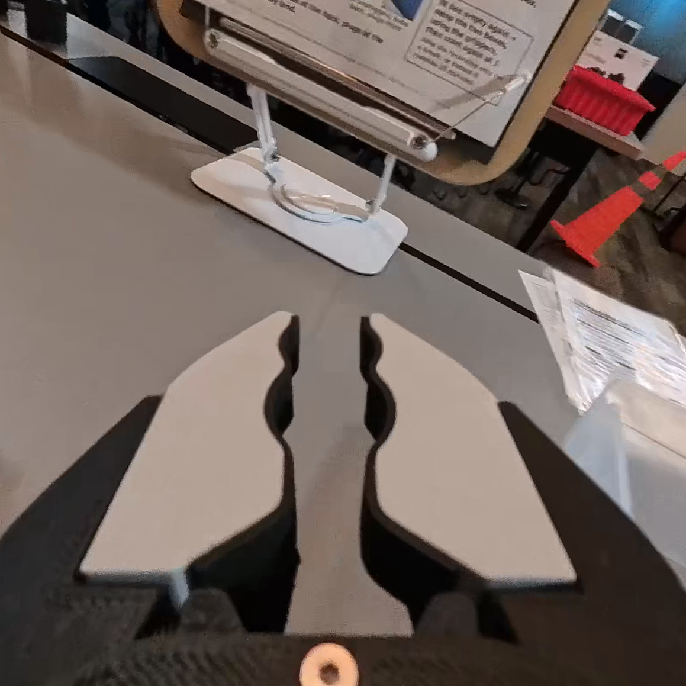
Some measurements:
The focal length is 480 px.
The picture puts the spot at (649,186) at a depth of 2.684 m.
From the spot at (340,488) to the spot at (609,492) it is 0.144 m.
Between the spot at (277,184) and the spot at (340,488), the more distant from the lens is the spot at (277,184).
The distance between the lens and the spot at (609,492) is 0.239 m.
